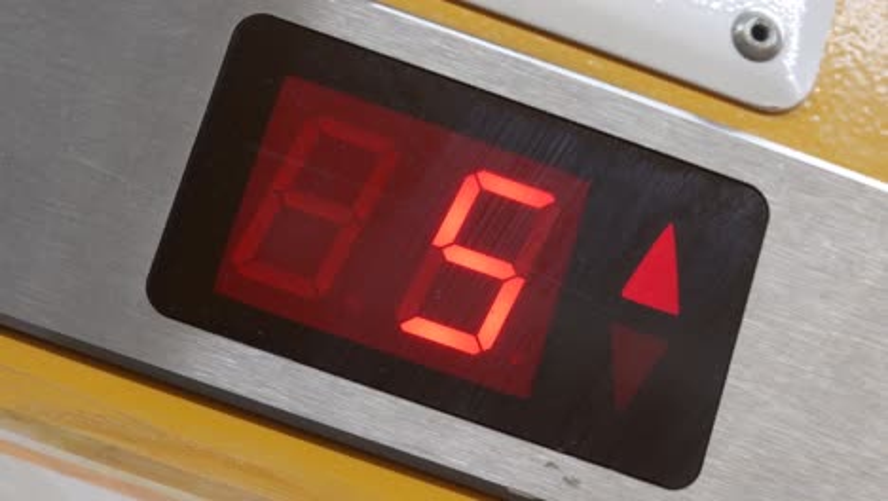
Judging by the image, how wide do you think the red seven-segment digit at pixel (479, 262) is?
1.8 cm
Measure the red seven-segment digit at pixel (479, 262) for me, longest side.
3.2 cm
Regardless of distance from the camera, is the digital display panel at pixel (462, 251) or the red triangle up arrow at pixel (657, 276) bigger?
The digital display panel
